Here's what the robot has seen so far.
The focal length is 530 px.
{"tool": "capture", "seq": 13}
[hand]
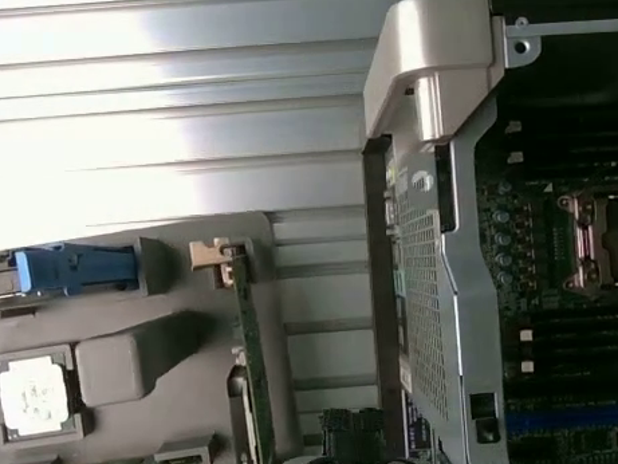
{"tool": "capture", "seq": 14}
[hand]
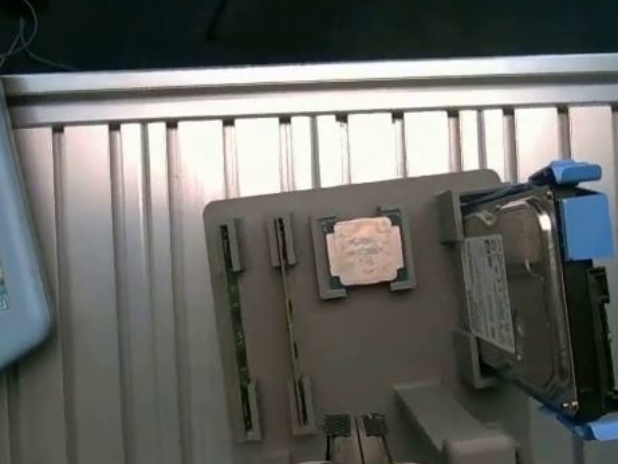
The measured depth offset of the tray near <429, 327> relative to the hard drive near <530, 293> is 12 centimetres.
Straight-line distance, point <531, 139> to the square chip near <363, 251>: 15 centimetres.
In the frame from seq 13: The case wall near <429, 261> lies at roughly 24 centimetres from the camera.
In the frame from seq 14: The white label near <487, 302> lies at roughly 30 centimetres from the camera.
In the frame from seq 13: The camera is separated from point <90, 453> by 36 centimetres.
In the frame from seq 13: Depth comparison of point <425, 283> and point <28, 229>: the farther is point <28, 229>.
